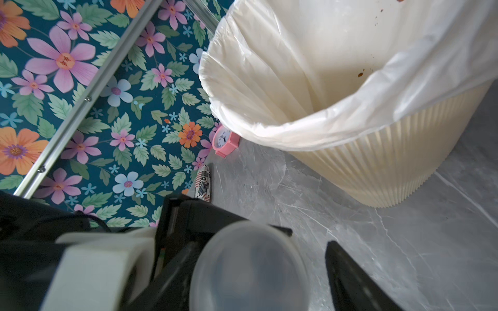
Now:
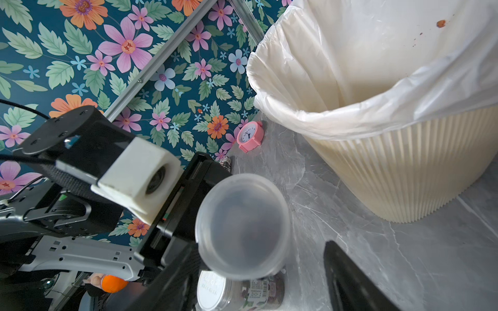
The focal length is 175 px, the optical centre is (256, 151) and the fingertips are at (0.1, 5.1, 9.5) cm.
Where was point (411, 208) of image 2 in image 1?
[394, 192]
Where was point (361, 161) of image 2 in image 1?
[339, 165]
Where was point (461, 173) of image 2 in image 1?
[438, 152]
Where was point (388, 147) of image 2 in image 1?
[366, 148]
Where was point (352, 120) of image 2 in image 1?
[320, 132]
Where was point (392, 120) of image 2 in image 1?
[368, 125]
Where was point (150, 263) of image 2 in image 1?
out of view
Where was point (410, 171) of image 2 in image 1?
[391, 166]
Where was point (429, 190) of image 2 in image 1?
[410, 174]
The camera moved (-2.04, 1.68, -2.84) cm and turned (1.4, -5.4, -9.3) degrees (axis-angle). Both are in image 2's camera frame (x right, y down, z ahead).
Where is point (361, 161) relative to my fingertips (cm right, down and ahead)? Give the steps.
Match in image 1: (339, 165)
Lens distortion: small
Corrected for the turn = (339, 165) rotated by (-1.4, 5.4, 9.3) degrees = (356, 185)
Disparity in y = 185 - 161 = 24 px
Pixels from centre = 185 - 151 = 34 px
Depth = (focal length × move down - pixels from centre × move ahead) / disparity = (175 × 1.68 - 34 × (-2.84)) / 24 = (294 - (-96.56)) / 24 = 390.56 / 24 = 16.3 cm
Right of the camera = (x - centre x) × depth / focal length = (361 - 256) × 16.3 / 175 = 9.8 cm
Down from the camera = (y - centre y) × depth / focal length = (161 - 151) × 16.3 / 175 = 0.9 cm
Offset = (right, down, depth) - fingertips = (9.8, 0.9, 16.3) - (0.1, 5.1, 9.5) = (9.7, -4.2, 6.8) cm
Is that point where the fingertips would close? no
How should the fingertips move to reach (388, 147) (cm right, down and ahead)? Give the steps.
Match in image 1: (366, 148)
Lens distortion: small
Corrected for the turn = (366, 148) rotated by (-1.4, 5.4, 9.3) degrees = (389, 173)
Disparity in y = 173 - 147 = 26 px
Pixels from centre = 173 - 151 = 22 px
Depth = (focal length × move down - pixels from centre × move ahead) / disparity = (175 × 1.68 - 22 × (-2.84)) / 26 = (294 - (-62.48)) / 26 = 356.48 / 26 = 13.7 cm
Right of the camera = (x - centre x) × depth / focal length = (388 - 256) × 13.7 / 175 = 10.3 cm
Down from the camera = (y - centre y) × depth / focal length = (147 - 151) × 13.7 / 175 = -0.3 cm
Offset = (right, down, depth) - fingertips = (10.3, -0.3, 13.7) - (0.1, 5.1, 9.5) = (10.2, -5.4, 4.2) cm
Is that point where the fingertips would close? no
